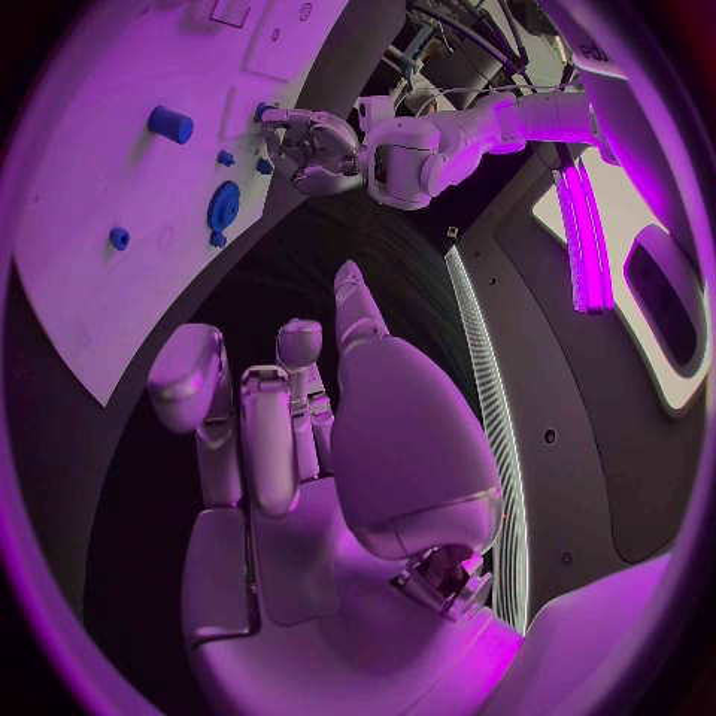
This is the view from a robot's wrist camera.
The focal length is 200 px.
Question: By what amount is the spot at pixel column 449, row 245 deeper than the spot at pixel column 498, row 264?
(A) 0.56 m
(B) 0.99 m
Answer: B

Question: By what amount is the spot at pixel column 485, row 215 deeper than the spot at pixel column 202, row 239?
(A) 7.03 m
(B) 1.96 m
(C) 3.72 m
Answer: B

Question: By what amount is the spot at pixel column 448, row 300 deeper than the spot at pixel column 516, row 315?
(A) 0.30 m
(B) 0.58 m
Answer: B

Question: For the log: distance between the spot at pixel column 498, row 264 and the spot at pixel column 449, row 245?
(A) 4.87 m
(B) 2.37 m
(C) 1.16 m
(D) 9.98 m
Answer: C

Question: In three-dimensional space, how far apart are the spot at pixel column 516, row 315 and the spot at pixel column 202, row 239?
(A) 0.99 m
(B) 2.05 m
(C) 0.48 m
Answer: B

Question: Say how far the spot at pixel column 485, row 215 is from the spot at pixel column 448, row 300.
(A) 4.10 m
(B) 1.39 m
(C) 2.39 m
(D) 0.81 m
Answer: B

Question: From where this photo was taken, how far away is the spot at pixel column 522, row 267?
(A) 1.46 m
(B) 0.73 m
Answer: A

